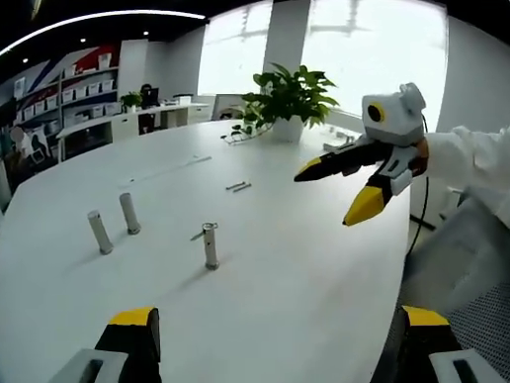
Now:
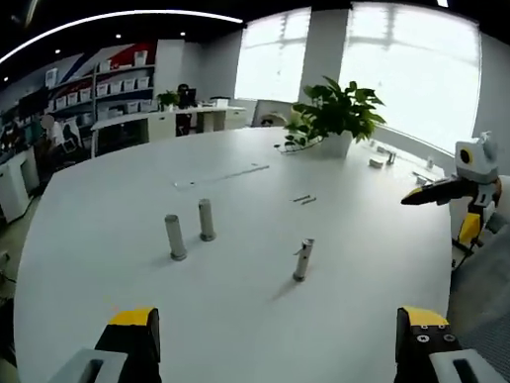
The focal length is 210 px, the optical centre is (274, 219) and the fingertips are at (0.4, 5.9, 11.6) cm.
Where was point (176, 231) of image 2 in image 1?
[100, 226]
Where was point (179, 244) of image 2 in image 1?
[104, 240]
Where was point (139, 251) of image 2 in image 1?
[75, 250]
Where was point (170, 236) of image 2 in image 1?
[95, 232]
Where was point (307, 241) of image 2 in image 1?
[208, 226]
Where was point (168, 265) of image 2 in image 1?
[93, 261]
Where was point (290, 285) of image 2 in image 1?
[200, 274]
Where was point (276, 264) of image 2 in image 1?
[191, 253]
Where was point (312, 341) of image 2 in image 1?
[216, 334]
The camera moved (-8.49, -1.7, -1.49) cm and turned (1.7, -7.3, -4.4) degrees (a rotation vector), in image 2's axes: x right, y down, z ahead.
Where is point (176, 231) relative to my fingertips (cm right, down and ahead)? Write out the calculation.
Match in image 1: (100, 226)
Lens distortion: too large to triangulate
Depth ≈ 25.5 cm
Right of the camera ≈ -12.9 cm
Down from the camera ≈ 1.5 cm
From the fingertips = (right, down, depth) - fingertips = (-12.9, 1.5, 25.5) - (0.4, 5.9, 11.6) = (-13.3, -4.4, 13.9) cm
Is that point where the fingertips would close? no
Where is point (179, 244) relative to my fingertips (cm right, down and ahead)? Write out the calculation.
Match in image 1: (104, 240)
Lens distortion: too large to triangulate
Depth ≈ 26.7 cm
Right of the camera ≈ -13.2 cm
Down from the camera ≈ 3.5 cm
From the fingertips = (right, down, depth) - fingertips = (-13.2, 3.5, 26.7) - (0.4, 5.9, 11.6) = (-13.6, -2.4, 15.1) cm
Is that point where the fingertips would close? no
